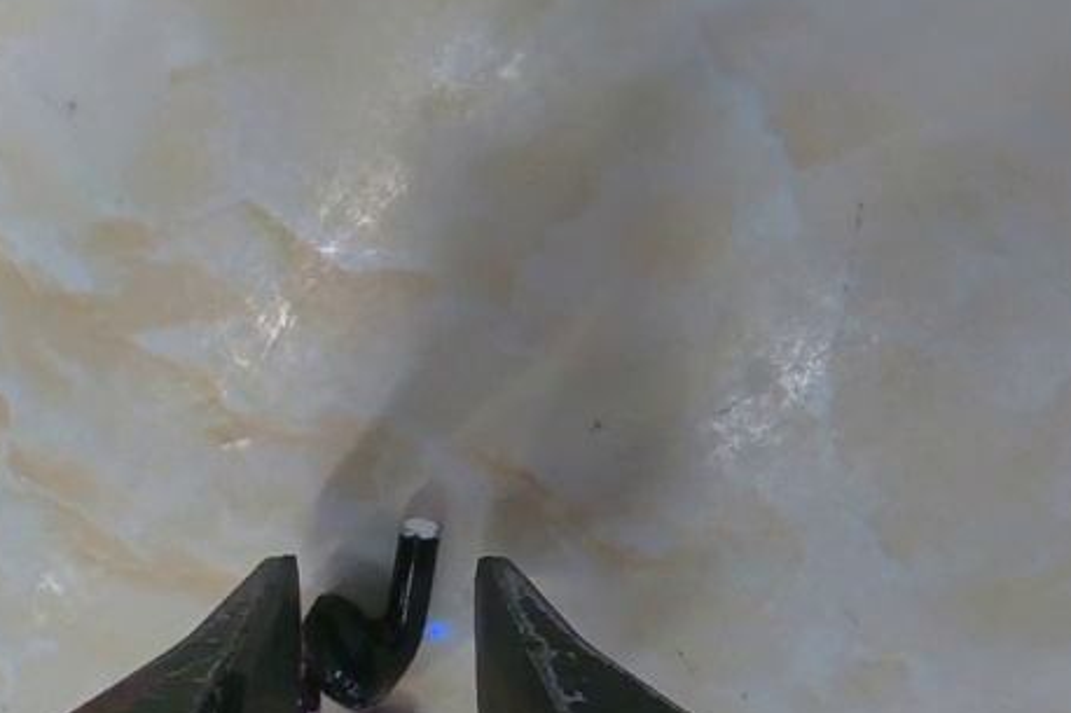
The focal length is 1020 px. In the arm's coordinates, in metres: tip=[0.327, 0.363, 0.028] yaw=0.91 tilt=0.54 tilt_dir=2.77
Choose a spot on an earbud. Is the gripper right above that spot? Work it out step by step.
Earbud: at (361, 648)
Spot straight below the gripper: (393, 558)
Gap right in the picture ≈ -0.005 m
Gap up in the picture ≈ -0.014 m
Picture right, in the arm's axes = (cos(yaw), sin(yaw)) = (cos(0.91), sin(0.91)) = (0.614, 0.790)
Picture up, in the arm's axes = (-sin(yaw), cos(yaw)) = (-0.790, 0.614)
Move = gap right × picture right + gap up × picture up = -0.005 × (0.614, 0.790) + (-0.014) × (-0.790, 0.614) = (0.008, -0.013) m
New position = tip + move = (0.327, 0.363) + (0.008, -0.013) = (0.335, 0.350) m
Distance to move = √(0.008² + (-0.013)²) = 0.015 m
Lined up (within 0.02 m)? 0.015 < 0.02, so yes
